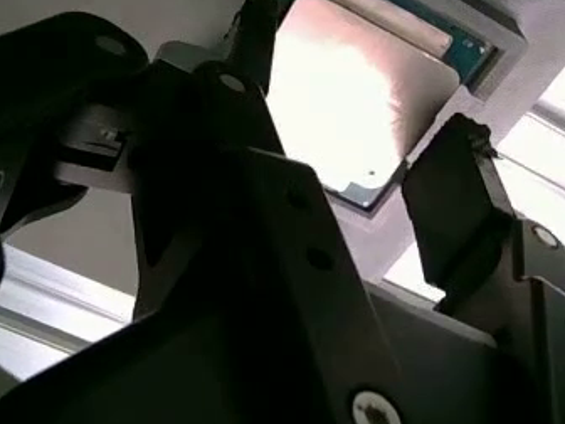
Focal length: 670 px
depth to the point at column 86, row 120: 10.4 cm
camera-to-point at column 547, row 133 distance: 17.9 cm
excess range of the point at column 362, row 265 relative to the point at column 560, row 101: 3.2 cm
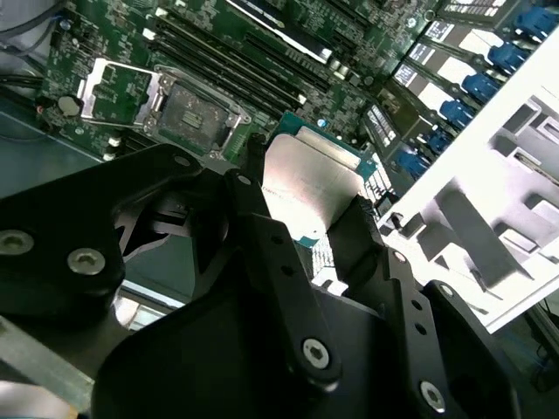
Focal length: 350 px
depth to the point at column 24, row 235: 6.0 cm
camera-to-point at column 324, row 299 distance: 8.5 cm
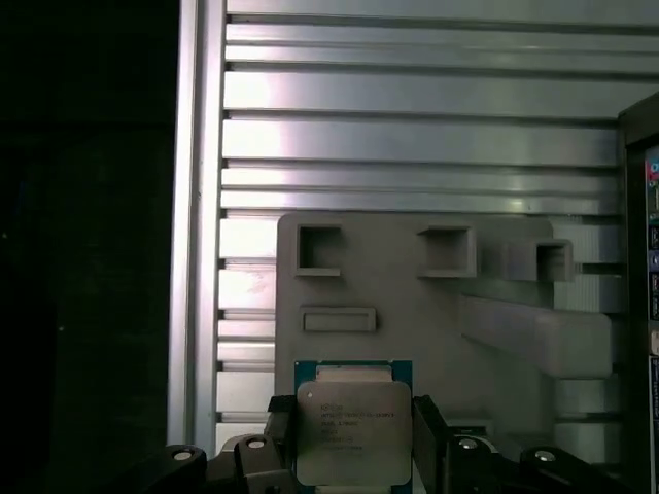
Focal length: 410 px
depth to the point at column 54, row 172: 114.7 cm
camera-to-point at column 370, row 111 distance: 33.0 cm
